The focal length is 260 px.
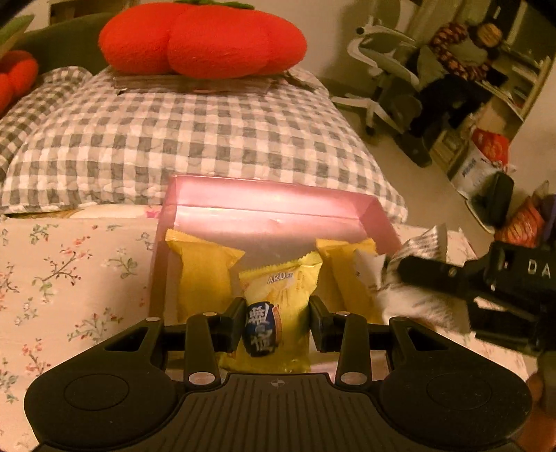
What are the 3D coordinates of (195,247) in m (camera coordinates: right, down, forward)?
(-0.067, 0.006, 0.202)

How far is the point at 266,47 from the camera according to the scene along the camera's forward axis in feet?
0.913

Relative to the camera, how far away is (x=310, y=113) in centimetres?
36.7

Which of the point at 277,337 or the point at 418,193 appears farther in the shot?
the point at 418,193

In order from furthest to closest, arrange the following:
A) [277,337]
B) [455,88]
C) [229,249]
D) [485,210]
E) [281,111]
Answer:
[485,210] > [455,88] > [281,111] > [229,249] > [277,337]

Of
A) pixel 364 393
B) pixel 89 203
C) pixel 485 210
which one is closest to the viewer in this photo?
pixel 364 393

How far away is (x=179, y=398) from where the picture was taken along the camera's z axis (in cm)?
5.2

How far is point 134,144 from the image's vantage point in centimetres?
23.7

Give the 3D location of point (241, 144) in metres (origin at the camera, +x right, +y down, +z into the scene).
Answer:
(-0.042, -0.109, 0.279)

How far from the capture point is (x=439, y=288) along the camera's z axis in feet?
0.392

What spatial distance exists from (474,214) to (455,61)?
920 millimetres

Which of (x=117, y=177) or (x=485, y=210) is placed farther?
(x=485, y=210)

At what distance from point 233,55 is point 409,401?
0.356 metres

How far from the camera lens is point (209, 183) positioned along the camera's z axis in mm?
266

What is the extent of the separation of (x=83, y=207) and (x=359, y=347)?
30.8 centimetres

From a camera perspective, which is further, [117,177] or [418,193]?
[418,193]

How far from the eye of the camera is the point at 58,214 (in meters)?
0.221

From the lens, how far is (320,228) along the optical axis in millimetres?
313

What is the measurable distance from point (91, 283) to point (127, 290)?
0.039 metres

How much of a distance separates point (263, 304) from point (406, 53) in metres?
1.918

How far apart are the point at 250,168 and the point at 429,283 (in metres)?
0.220

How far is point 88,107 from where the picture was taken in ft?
0.804

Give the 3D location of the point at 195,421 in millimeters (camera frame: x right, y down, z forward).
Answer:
(-18, 39, 44)
